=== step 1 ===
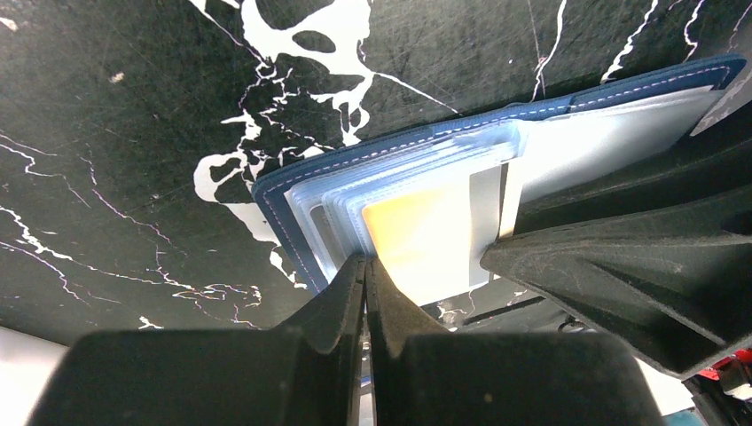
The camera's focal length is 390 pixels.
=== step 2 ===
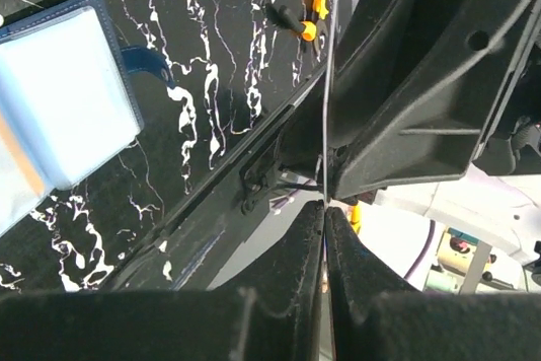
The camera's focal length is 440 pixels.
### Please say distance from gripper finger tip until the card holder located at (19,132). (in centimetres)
Approximately 20 cm

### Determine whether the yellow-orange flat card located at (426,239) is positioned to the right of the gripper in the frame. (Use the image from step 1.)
Yep

